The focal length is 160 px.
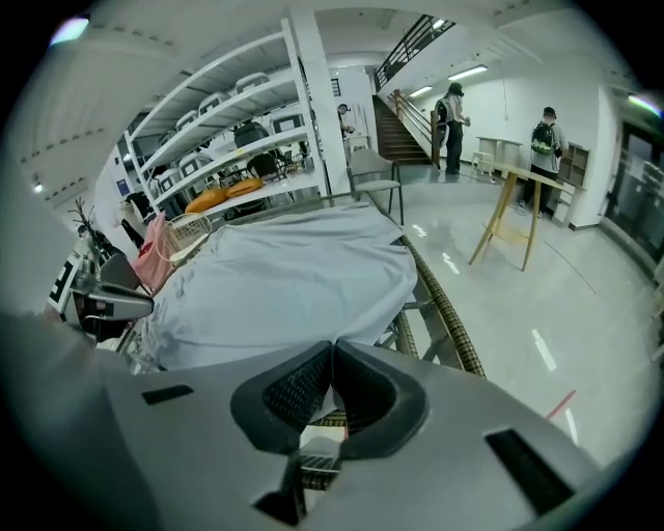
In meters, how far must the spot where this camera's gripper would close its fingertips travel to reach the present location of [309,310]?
0.069

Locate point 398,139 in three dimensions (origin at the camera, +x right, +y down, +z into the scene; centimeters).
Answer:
(173.4, -331.9, 330.9)

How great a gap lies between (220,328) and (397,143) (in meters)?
4.799

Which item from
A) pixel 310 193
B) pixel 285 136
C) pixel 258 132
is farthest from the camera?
pixel 310 193

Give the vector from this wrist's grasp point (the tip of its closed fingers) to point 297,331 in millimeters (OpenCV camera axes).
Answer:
(-30, 15, 48)

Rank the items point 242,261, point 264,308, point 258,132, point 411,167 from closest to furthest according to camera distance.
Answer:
point 264,308 < point 242,261 < point 258,132 < point 411,167

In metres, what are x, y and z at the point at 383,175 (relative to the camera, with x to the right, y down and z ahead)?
(0.593, -1.058, 1.663)

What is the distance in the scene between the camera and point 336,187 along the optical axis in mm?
1638

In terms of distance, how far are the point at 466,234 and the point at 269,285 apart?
1.810 meters

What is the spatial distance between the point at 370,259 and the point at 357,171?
64.02 inches

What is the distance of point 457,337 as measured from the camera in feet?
0.379

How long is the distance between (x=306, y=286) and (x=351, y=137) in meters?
3.901

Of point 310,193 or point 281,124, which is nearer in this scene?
point 281,124

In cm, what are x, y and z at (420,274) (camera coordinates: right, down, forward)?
(11.1, 1.1, 18.4)

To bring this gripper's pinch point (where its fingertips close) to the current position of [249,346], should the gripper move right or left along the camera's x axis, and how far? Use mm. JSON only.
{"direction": "left", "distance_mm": 82}

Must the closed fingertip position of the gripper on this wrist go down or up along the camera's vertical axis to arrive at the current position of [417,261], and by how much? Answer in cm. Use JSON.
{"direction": "up", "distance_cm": 5.8}

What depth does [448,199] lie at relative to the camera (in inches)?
76.41

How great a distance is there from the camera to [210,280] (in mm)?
258

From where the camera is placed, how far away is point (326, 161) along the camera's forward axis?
1454 millimetres

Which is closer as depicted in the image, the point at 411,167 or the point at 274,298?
the point at 274,298

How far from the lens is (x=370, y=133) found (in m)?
2.798

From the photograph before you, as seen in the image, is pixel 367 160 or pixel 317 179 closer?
pixel 317 179

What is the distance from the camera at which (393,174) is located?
1439mm

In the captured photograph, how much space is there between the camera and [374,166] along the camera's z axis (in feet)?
4.882

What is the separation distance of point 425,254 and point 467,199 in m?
1.695

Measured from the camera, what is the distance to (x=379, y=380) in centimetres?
6.1

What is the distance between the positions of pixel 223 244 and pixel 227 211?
2.258 meters
